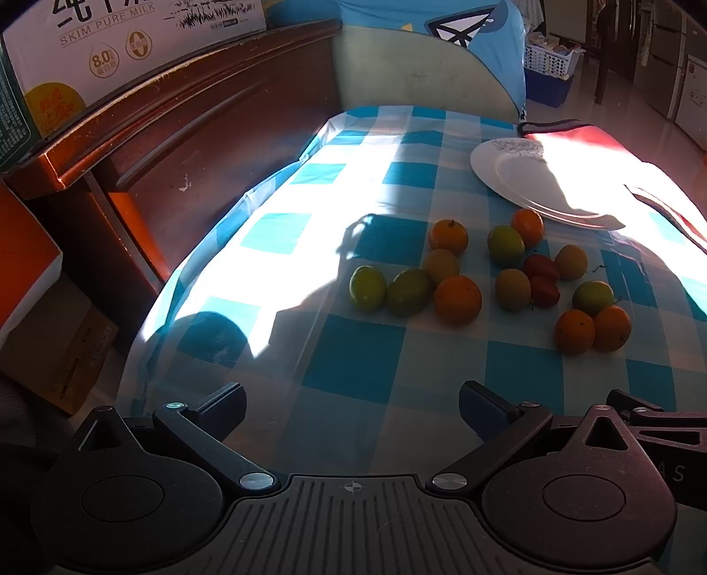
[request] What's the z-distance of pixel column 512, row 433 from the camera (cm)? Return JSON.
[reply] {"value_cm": 7.6}
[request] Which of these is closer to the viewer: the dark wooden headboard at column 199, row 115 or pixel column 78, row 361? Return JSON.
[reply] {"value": "dark wooden headboard at column 199, row 115"}
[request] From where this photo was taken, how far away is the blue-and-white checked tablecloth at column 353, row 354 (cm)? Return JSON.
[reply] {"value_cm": 21.2}
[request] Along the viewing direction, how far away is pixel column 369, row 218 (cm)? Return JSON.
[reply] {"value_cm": 29.6}
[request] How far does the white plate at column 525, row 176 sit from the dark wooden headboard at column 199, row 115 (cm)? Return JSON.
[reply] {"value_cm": 33.7}
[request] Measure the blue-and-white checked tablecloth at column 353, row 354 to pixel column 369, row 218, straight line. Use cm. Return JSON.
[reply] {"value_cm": 14.0}
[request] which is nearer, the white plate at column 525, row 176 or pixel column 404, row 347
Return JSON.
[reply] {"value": "pixel column 404, row 347"}
